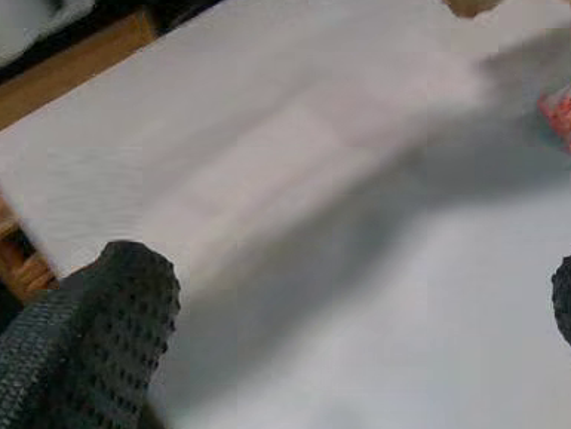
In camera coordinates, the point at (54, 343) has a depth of 7.2 cm.
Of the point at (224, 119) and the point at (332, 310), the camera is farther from the point at (224, 119).
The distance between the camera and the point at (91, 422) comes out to 7.4 cm.
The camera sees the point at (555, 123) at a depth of 27.0 cm.
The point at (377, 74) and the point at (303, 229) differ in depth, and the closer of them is the point at (303, 229).
